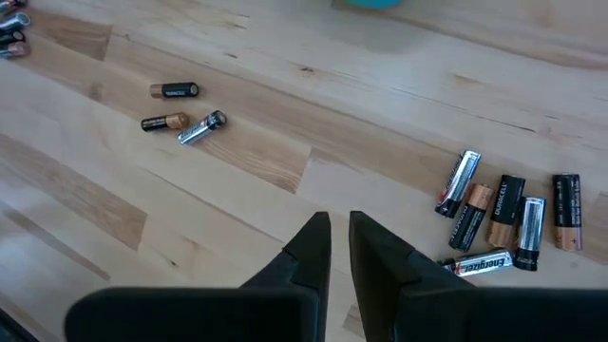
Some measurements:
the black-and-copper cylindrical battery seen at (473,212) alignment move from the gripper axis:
Right: 103 millimeters, down: 43 millimeters.
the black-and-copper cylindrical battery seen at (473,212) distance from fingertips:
145 millimeters.
